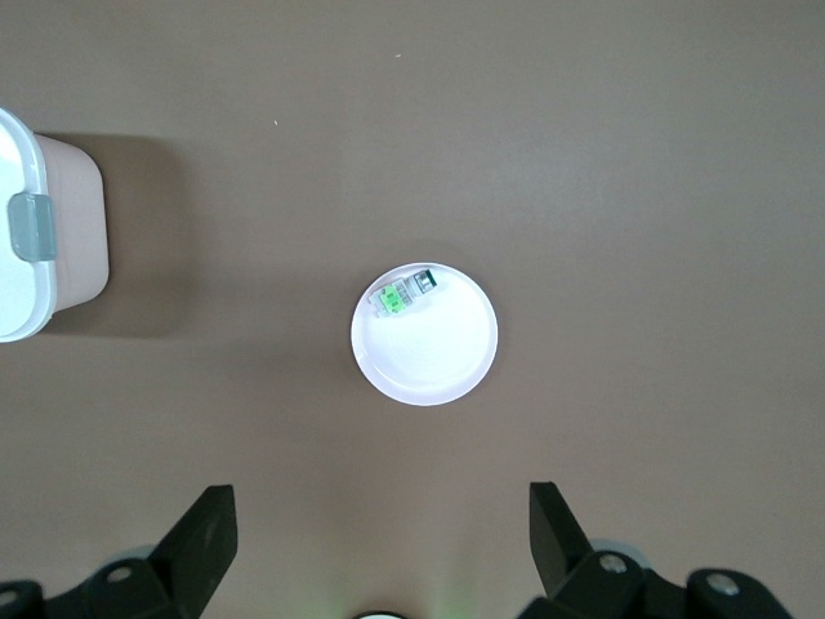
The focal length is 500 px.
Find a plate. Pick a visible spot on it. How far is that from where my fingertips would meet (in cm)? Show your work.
Where the fingertips would meet: at (382, 493), depth ≈ 16.4 cm
Plate: at (426, 355), depth ≈ 65.0 cm
Forward = object depth - fingertip depth = 65.0 - 16.4 = 48.6 cm
Right of the fingertips ≈ 2.5 cm
Down from the fingertips ≈ -0.3 cm
Distance = sqrt(forward^2 + right^2 + down^2) = sqrt(48.6^2 + 2.5^2 + (-0.3)^2) = 48.7 cm
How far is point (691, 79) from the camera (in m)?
0.578
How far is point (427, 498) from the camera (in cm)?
69.0
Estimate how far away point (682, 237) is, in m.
0.611
